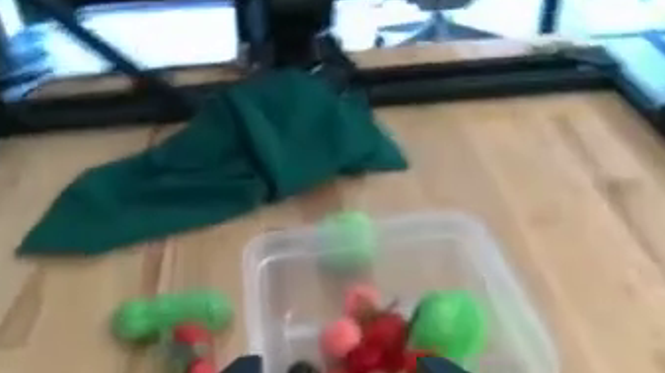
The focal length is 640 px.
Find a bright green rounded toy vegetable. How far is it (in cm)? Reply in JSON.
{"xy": [452, 322], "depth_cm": 40.3}
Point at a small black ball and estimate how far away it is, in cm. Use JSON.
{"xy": [302, 372], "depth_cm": 40.8}
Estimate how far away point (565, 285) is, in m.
0.49
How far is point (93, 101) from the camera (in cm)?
78.2
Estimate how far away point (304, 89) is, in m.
0.65
